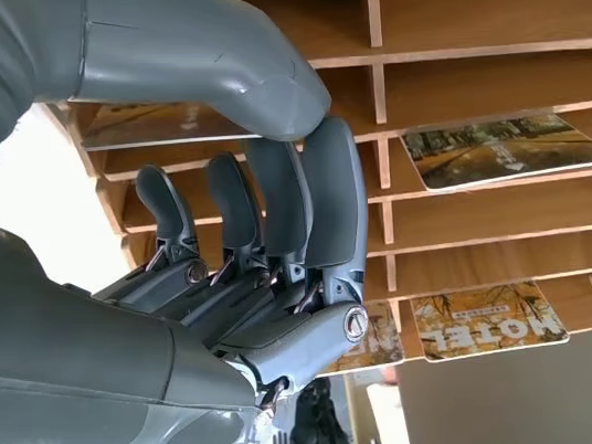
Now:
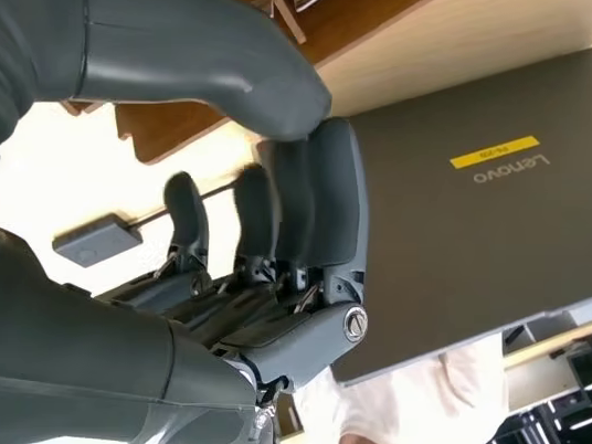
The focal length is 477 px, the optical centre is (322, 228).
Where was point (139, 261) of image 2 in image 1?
hidden
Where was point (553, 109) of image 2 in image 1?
out of view
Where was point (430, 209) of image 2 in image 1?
[565, 385]
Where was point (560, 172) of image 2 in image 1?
out of view
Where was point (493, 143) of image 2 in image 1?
out of view
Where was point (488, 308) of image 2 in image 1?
out of view
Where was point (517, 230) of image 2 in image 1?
out of view
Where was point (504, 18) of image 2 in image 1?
out of view
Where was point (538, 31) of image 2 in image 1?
out of view
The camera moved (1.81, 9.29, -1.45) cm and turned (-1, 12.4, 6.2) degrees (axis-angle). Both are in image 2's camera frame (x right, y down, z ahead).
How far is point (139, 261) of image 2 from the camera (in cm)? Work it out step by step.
Same point in image 1: hidden, so can't triangulate
Estimated depth ≈ 52.4 cm
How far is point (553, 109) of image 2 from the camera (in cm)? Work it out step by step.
Same point in image 1: out of view, so can't triangulate
Estimated depth ≈ 39.8 cm
